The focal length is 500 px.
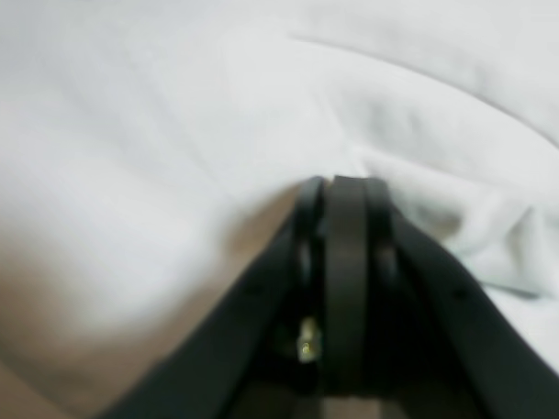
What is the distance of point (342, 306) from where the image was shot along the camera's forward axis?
0.090m

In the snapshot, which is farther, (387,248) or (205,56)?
(205,56)

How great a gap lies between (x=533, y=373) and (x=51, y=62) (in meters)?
0.127

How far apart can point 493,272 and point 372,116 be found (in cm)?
5.4

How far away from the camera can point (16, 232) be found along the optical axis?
130 mm

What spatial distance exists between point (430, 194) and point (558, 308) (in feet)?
0.156

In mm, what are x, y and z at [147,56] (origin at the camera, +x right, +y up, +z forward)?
(-32, 38, 137)

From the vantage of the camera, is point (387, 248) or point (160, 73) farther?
point (160, 73)

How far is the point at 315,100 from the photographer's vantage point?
0.456 ft

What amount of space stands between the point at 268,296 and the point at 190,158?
6.4cm

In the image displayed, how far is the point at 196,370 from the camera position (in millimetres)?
68

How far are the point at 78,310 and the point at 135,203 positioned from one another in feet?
0.097

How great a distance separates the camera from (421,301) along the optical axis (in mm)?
81

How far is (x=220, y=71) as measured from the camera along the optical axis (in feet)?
0.451

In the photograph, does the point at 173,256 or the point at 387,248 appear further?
the point at 173,256

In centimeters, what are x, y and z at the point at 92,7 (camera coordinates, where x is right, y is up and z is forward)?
(-4.4, 4.9, 13.6)

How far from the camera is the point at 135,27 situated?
0.449ft

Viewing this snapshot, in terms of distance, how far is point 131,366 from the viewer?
5.22 inches

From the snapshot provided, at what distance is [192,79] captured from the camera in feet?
0.450

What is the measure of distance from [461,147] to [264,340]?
9.2cm

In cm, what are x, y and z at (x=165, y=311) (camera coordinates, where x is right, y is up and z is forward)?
(-2.9, -2.7, 13.4)
